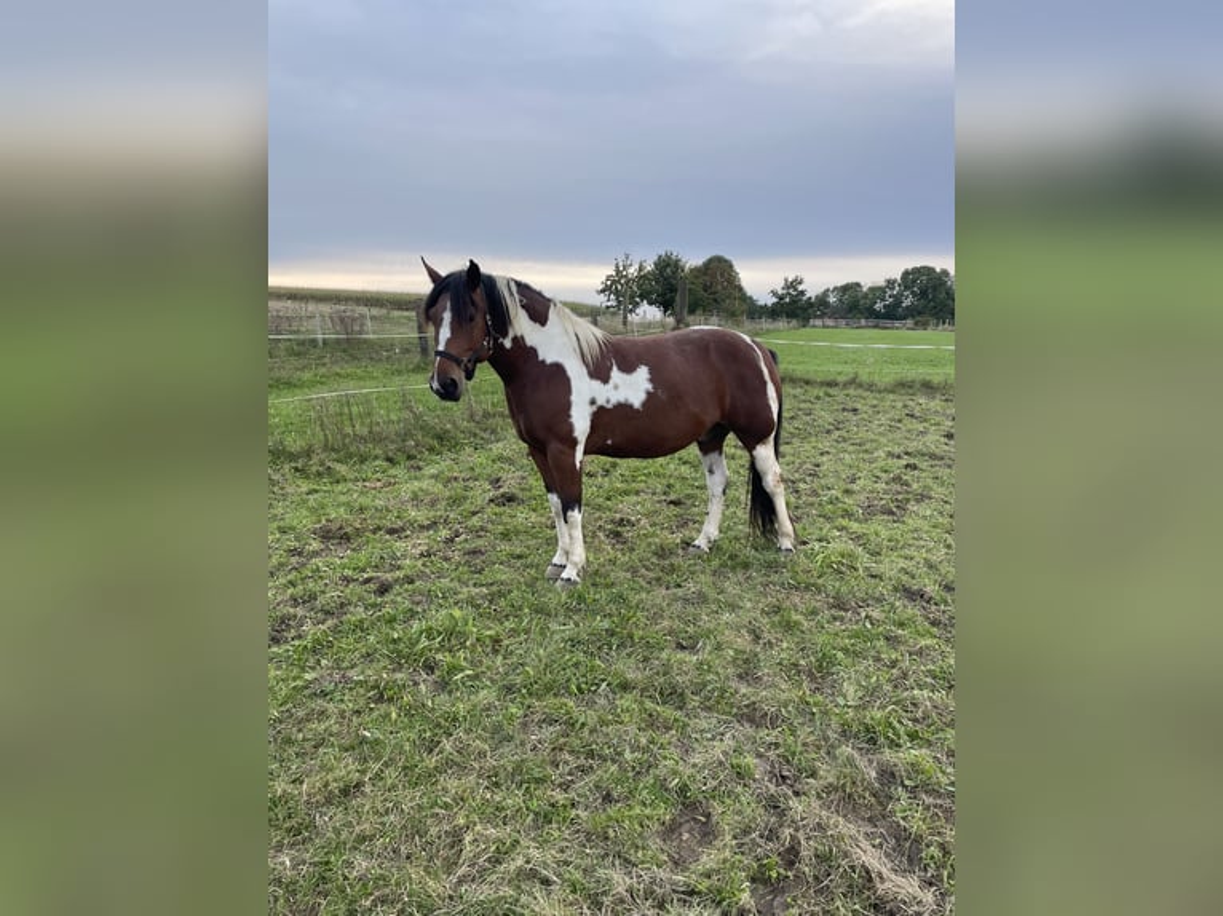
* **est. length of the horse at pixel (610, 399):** 215.0 centimeters.
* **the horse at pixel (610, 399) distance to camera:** 380.7 centimeters.
